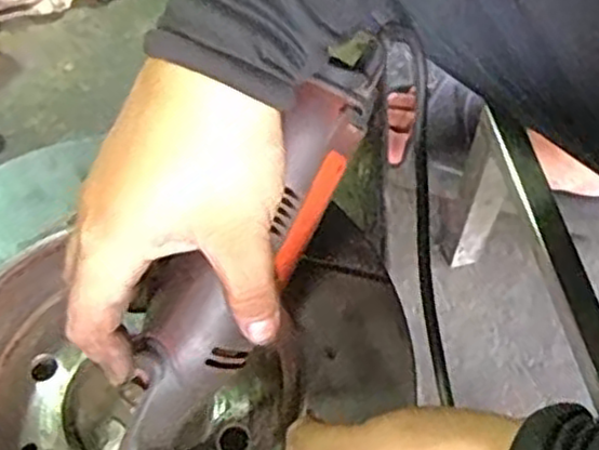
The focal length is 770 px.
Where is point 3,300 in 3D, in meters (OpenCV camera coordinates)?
(-0.138, 0.036, 0.374)

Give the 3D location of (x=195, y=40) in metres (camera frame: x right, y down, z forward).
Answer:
(-0.035, -0.063, 0.266)

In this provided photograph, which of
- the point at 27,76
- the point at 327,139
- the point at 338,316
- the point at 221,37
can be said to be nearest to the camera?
the point at 221,37

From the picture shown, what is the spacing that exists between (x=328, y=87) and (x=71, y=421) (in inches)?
8.06

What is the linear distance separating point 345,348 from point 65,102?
0.232 meters

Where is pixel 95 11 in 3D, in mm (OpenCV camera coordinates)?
(-124, -131, 487)

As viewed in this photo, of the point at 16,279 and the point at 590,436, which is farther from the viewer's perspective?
the point at 16,279

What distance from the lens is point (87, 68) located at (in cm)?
46.9

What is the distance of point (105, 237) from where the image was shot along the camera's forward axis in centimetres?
27.8

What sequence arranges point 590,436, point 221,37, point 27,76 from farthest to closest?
point 27,76 → point 221,37 → point 590,436

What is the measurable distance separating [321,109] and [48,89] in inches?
8.65

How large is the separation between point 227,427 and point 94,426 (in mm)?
66

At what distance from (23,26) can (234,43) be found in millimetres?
267

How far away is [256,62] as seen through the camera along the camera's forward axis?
0.268m

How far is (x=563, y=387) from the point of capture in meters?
0.602

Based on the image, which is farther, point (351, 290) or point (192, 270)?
point (351, 290)

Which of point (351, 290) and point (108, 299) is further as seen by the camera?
point (351, 290)

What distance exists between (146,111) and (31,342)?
0.542 feet

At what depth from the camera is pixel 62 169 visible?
388mm

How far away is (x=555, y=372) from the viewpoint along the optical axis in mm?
608

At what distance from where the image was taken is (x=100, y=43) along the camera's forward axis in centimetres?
47.6

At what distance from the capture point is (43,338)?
0.391 meters

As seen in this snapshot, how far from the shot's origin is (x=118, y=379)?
0.320 metres
